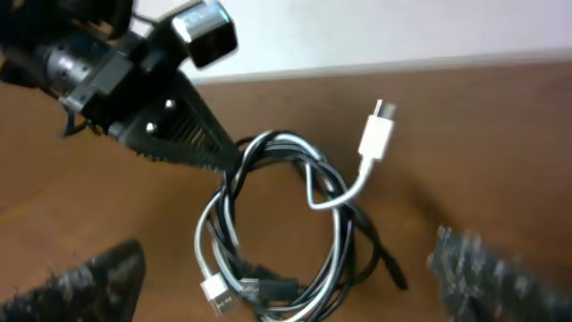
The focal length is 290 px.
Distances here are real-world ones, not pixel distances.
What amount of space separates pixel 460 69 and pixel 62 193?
940 mm

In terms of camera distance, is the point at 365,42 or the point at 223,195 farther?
the point at 365,42

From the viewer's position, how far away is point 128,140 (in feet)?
0.631

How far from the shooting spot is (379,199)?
0.362m

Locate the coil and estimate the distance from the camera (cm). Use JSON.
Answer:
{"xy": [278, 223], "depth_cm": 40.1}

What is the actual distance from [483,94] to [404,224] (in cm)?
23.5

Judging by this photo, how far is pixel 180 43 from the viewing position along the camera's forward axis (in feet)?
0.692

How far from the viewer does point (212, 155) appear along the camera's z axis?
20.1cm

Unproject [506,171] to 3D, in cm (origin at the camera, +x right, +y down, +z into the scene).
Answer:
(24.8, 1.3, 31.9)

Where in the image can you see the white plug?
[375,134]

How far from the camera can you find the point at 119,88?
18.6 centimetres

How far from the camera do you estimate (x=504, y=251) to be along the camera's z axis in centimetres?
26.9

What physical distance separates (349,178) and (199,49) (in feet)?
0.873

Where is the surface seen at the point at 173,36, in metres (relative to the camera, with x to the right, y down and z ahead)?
(-0.080, -0.090, 0.211)

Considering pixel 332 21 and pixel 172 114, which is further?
pixel 332 21

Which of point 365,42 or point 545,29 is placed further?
point 365,42

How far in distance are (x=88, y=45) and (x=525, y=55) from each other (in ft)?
1.791

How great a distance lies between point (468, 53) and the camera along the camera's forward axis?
1.581 feet

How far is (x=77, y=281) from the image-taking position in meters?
0.065
